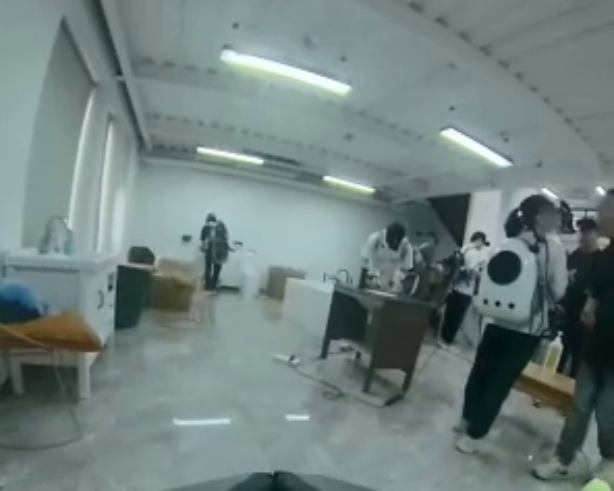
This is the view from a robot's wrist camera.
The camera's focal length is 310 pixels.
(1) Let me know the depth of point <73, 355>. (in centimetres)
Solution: I'd say 143.8 centimetres.
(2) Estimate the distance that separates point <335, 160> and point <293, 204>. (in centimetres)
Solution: 118.2 centimetres
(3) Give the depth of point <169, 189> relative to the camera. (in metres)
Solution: Looks like 5.531 metres.
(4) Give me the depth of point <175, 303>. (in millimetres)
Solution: It's roughly 4069 millimetres from the lens.
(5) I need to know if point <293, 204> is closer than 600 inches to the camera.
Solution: Yep
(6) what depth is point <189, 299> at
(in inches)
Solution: Maybe 161.9 inches.
